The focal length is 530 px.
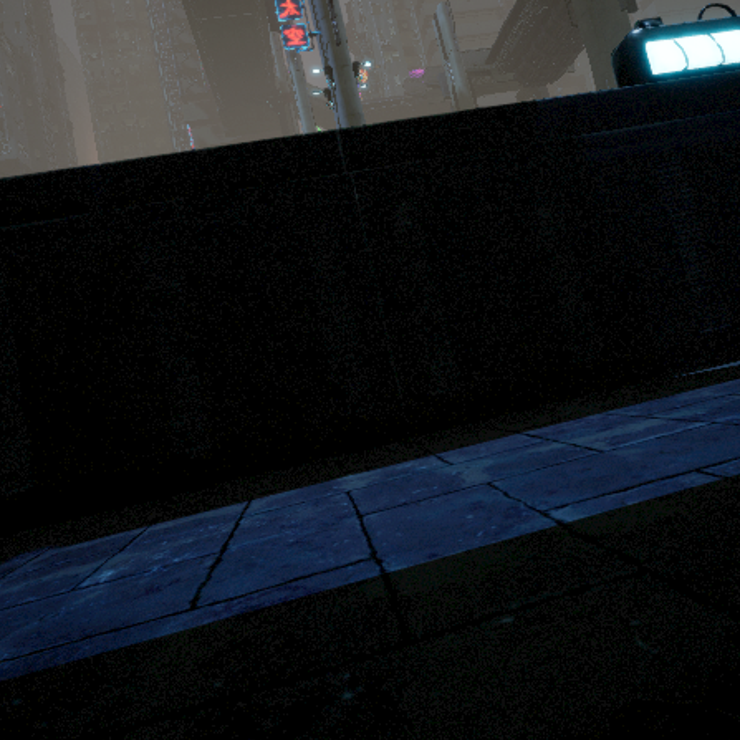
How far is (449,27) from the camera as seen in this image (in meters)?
33.6

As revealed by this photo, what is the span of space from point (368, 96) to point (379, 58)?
20.1 ft

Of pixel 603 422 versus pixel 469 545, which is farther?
pixel 603 422

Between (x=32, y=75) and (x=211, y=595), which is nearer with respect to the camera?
(x=211, y=595)

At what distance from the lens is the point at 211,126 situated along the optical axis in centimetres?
5704

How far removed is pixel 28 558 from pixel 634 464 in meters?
2.26

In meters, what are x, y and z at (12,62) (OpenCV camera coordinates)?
(-38.81, -33.54, 55.60)

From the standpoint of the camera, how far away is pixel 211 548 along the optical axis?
170 cm

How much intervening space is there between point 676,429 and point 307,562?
1343mm

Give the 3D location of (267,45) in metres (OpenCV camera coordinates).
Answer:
(-8.75, -27.76, 43.07)

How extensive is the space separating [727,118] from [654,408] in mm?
2449

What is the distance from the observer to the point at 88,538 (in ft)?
7.69

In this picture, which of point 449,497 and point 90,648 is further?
point 449,497

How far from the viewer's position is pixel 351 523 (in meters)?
1.60

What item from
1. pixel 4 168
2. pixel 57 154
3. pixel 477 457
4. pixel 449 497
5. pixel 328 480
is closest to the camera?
pixel 449 497

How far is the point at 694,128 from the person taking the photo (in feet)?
11.1

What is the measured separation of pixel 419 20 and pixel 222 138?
27.3m

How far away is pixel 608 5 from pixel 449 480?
74.7 feet

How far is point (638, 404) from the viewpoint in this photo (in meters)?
2.55

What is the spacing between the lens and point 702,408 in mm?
2112

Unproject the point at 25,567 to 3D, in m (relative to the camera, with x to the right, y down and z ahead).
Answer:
(-1.27, 0.72, 2.06)

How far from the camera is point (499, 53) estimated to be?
30258 mm

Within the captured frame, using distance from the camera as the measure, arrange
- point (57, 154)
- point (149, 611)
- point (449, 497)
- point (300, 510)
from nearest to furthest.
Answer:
point (149, 611), point (449, 497), point (300, 510), point (57, 154)
